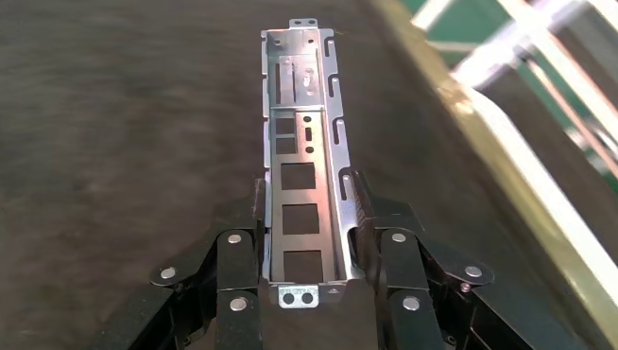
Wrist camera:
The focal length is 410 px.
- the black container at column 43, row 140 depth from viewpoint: 20.3 cm
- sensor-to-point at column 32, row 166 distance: 19.4 cm
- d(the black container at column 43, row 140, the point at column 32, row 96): 2.8 cm
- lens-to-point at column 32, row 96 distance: 21.1 cm
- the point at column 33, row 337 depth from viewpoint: 16.0 cm
